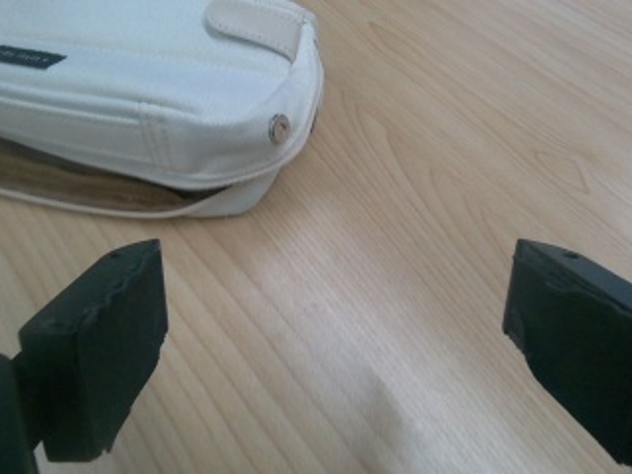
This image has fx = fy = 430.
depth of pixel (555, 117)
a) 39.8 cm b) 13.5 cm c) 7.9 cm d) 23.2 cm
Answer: d
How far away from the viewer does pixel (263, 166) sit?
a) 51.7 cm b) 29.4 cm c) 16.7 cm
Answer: c
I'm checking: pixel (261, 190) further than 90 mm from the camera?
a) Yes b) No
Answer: a
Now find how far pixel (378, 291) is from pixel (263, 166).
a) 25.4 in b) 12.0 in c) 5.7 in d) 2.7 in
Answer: d
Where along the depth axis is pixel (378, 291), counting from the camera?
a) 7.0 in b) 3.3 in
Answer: a
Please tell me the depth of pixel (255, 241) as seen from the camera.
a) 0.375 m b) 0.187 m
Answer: b
